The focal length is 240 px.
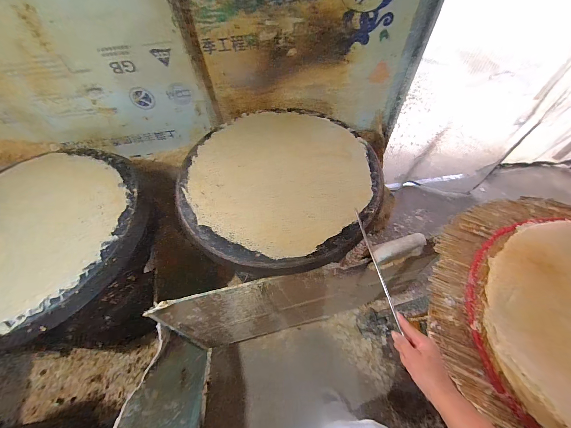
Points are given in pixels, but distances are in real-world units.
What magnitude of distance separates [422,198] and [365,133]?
68.7 centimetres

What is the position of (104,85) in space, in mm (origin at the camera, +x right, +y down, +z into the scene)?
(-634, -449, 842)

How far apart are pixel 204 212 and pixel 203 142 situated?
0.963 feet

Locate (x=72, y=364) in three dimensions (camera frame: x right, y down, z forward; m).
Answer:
(-0.895, 0.634, 1.013)

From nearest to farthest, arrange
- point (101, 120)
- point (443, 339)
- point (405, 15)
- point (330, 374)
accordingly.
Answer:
point (443, 339) → point (405, 15) → point (101, 120) → point (330, 374)

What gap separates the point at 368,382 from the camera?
1074 mm

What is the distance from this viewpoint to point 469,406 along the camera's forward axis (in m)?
0.346

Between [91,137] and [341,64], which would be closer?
[341,64]

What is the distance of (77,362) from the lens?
1012 millimetres

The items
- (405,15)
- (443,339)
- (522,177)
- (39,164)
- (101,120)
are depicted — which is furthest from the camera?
(522,177)

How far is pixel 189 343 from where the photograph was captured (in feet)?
3.121

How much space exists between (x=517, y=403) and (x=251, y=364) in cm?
97.6

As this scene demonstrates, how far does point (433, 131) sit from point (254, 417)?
1.483 metres

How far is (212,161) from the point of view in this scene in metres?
0.785

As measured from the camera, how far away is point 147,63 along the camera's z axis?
31.96 inches

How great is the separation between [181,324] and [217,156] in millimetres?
561

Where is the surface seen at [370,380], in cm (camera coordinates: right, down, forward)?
(37.9, 74.0, 107.3)

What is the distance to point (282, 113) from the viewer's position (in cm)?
88.5

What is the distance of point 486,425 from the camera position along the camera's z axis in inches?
12.78

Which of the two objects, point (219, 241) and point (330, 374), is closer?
point (219, 241)

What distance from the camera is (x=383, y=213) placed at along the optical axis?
4.614ft

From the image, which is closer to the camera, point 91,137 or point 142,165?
point 142,165

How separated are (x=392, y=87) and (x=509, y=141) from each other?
779 mm
